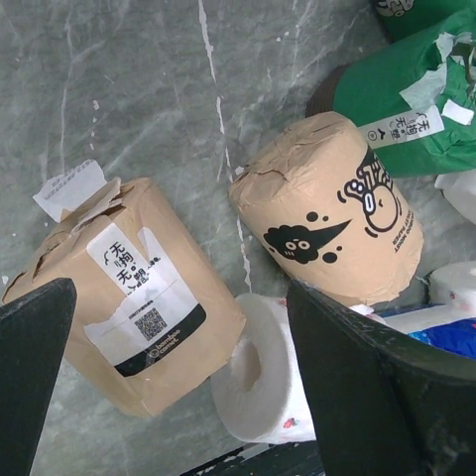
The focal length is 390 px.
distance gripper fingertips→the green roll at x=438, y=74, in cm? 21.3 centimeters.
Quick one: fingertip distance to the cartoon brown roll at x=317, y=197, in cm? 13.9 centimeters.
